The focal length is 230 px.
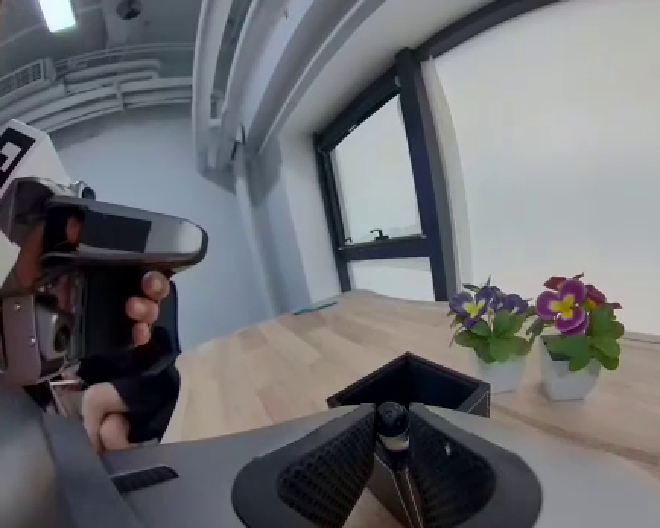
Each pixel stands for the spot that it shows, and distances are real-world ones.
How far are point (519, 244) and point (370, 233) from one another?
0.882 meters

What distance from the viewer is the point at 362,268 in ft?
4.981

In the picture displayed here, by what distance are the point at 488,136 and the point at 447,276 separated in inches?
22.91

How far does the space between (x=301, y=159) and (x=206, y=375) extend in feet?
4.904

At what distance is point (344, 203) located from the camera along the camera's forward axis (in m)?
1.604

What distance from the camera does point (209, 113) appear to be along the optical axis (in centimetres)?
143.4

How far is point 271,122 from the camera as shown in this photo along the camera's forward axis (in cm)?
170.5

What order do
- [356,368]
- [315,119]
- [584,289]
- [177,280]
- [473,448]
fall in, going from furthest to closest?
1. [177,280]
2. [315,119]
3. [356,368]
4. [584,289]
5. [473,448]

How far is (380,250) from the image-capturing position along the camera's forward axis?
1.286 meters

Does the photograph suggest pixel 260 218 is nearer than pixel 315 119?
No

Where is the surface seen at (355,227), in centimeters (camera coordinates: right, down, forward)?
(16.5, -24.9, 155.7)

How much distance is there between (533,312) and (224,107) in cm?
192.6

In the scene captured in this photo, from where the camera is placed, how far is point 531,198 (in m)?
0.578

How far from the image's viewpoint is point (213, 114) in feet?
5.126

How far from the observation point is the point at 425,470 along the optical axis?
68 millimetres

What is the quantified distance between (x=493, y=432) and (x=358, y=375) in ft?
1.113

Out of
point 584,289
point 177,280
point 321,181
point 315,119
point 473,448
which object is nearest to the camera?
point 473,448

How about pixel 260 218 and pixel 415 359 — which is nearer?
pixel 415 359

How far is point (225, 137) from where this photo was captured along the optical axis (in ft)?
5.840

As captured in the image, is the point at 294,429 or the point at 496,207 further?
the point at 496,207

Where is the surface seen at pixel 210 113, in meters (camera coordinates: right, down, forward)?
(-0.887, -1.066, 1.505)

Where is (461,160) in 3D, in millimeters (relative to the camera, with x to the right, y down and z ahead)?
(506, -438, 798)

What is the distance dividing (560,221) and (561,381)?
2.141ft
